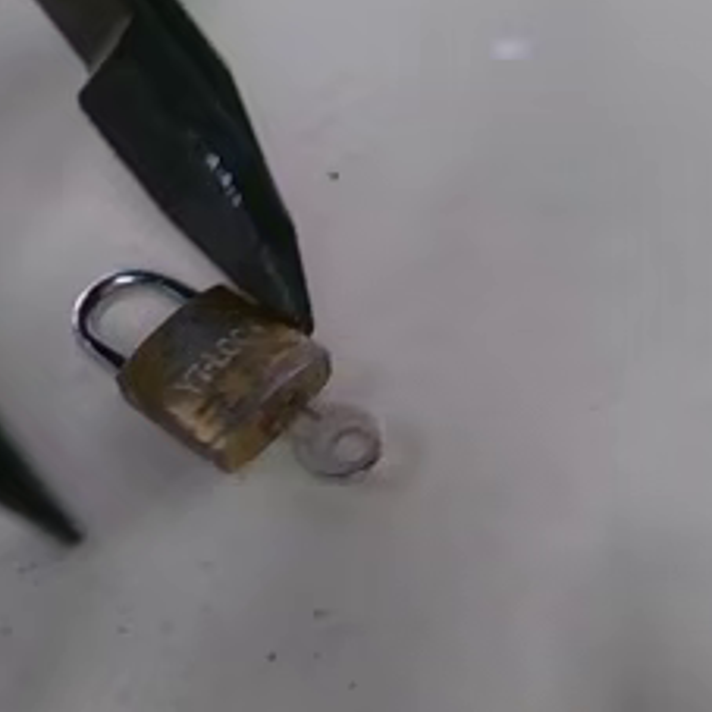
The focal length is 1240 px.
From this photo, how wide is the padlock at (227, 371)? 0.9 inches
Give me the depth of the padlock at (227, 371). 6.8 inches
